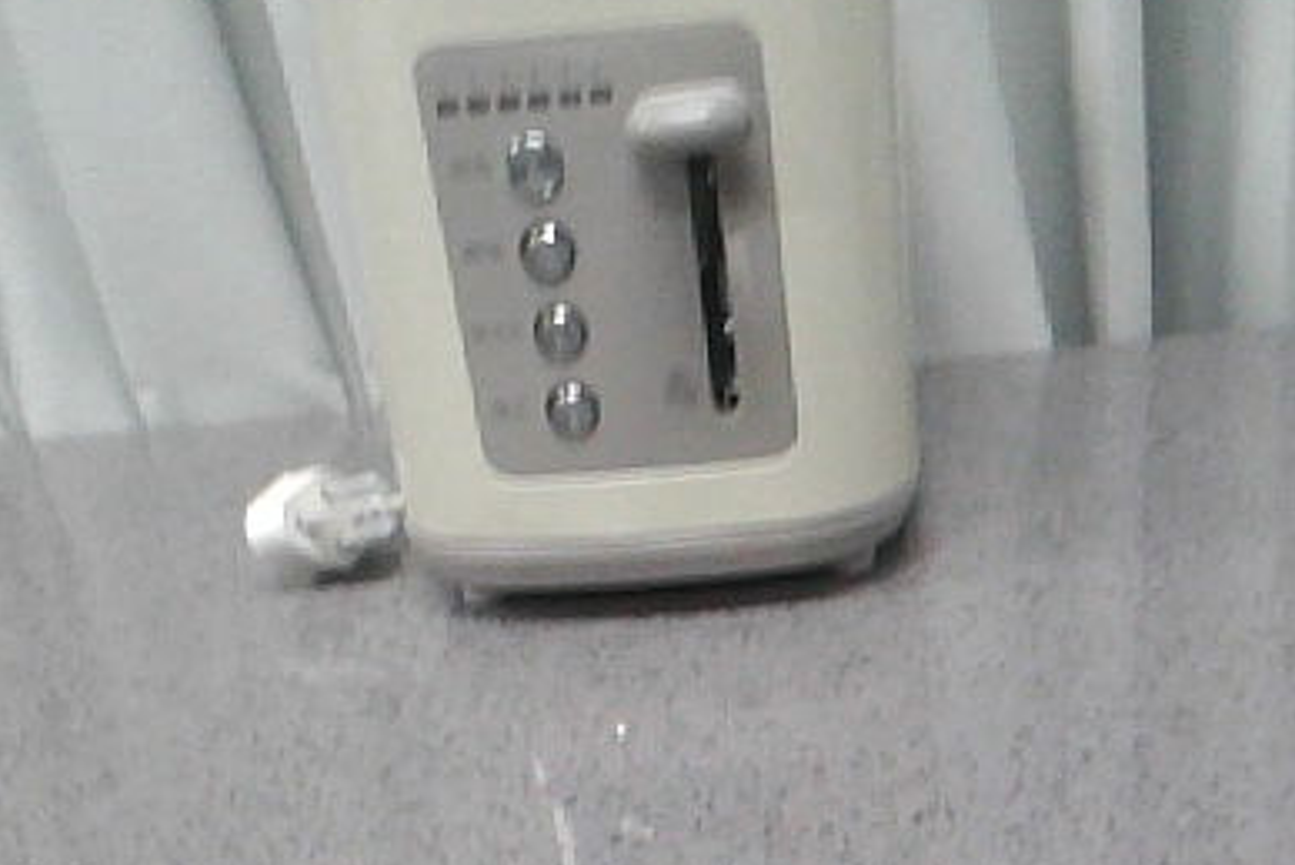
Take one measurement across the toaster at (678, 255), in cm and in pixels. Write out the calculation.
Actual size: about 13.8 cm
Opposite edges: (367, 275), (900, 241)
Apparent size = sqrt((900 - 367)^2 + (275 - 241)^2) = 534 px
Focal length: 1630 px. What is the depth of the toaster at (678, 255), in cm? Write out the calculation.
Depth = focal length * actual size / apparent size = 1630 * 13.8 / 534 = 42.1 cm
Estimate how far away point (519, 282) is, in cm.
41.4
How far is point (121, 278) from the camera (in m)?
0.666
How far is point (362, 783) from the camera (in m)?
0.386
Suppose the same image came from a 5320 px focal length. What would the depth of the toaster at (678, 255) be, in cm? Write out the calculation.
Depth = focal length * actual size / apparent size = 5320 * 13.8 / 534 = 137.5 cm
